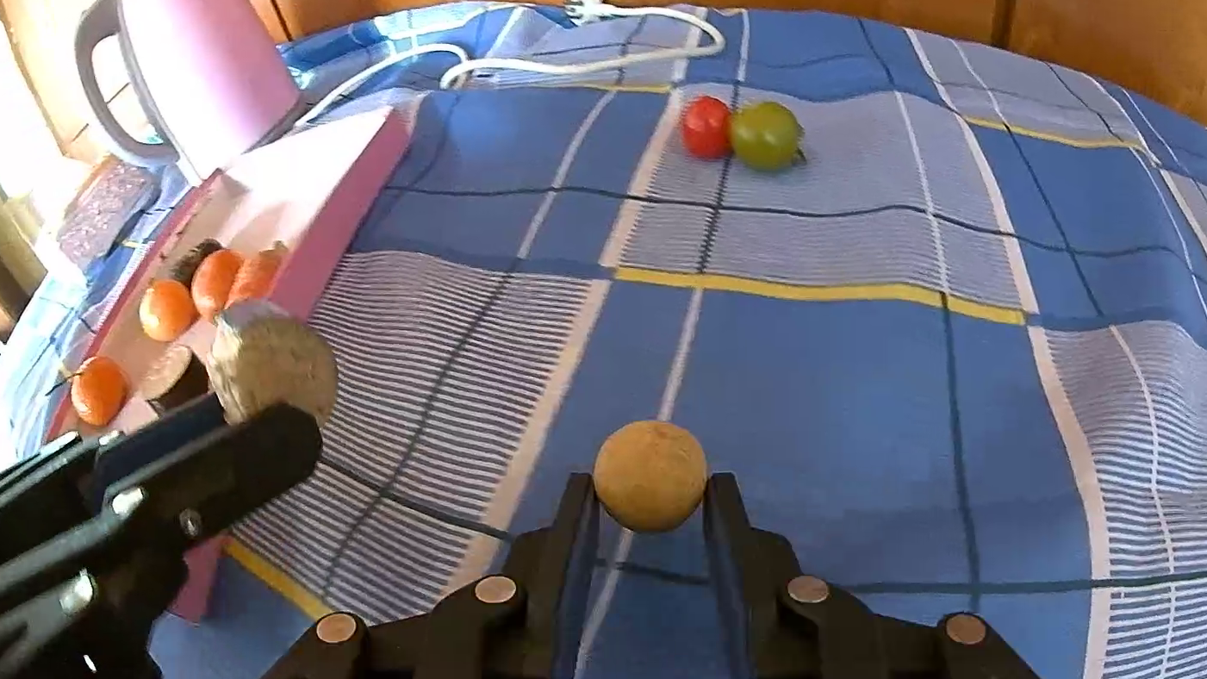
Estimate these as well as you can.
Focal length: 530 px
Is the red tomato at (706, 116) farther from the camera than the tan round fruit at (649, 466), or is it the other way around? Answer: red tomato
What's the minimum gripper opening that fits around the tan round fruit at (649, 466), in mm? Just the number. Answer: 25
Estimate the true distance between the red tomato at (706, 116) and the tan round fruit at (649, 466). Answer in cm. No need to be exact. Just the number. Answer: 18
